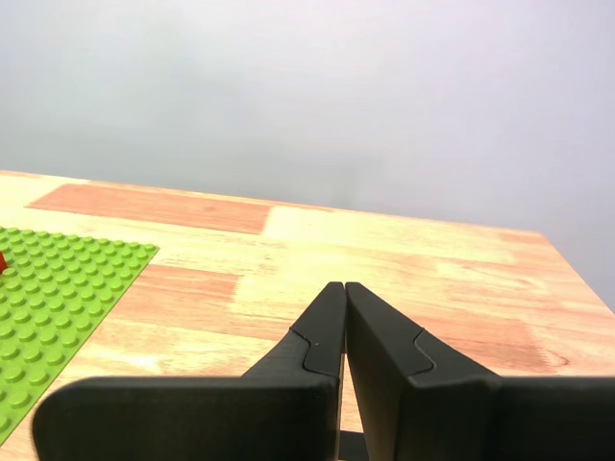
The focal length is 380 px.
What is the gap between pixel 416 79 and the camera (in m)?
0.900

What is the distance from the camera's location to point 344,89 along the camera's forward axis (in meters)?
0.927

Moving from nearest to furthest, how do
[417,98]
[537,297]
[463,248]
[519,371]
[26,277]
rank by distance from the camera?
[519,371] < [26,277] < [537,297] < [463,248] < [417,98]

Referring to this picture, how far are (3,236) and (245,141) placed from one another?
687 millimetres

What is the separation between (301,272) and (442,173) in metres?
0.747

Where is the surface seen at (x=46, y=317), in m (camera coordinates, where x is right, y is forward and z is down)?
(-0.210, 0.295, 0.069)

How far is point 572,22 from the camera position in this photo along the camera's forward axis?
0.815 m

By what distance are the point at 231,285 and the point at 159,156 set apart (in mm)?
821

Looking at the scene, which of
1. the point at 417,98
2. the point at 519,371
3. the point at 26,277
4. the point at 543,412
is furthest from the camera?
the point at 417,98

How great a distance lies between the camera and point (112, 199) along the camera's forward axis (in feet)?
1.576

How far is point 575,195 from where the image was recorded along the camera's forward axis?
39.35 inches

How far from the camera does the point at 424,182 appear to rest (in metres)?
1.029

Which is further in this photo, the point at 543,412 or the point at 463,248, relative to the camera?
the point at 463,248

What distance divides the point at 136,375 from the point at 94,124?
0.970 m

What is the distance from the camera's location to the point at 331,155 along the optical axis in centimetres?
101.4

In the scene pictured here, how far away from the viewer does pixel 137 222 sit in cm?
43.9

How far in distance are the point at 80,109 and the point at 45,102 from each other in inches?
3.61

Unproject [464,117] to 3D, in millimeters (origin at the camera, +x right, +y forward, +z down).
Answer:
(372, 932, -279)

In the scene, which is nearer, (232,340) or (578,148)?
(232,340)

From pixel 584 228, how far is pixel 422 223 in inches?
32.12

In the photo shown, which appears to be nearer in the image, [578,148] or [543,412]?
[543,412]

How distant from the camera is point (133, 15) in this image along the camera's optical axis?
88.3 centimetres

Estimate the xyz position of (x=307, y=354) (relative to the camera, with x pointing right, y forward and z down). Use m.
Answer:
(-0.001, 0.064, 0.021)
